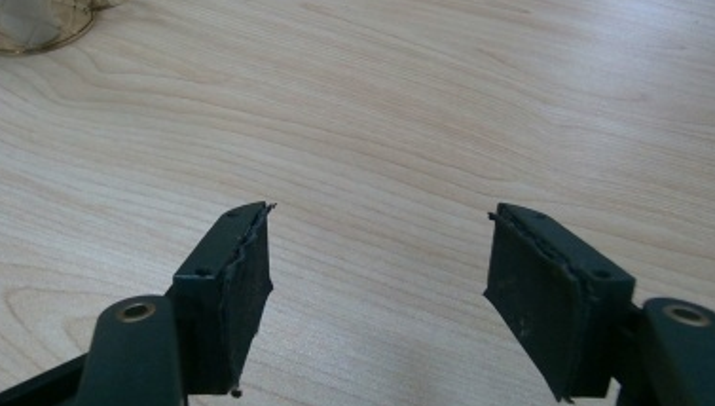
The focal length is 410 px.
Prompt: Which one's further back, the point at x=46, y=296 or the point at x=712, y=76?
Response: the point at x=712, y=76

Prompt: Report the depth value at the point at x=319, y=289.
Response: 159 millimetres

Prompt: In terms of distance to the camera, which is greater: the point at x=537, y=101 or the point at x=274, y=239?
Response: the point at x=537, y=101

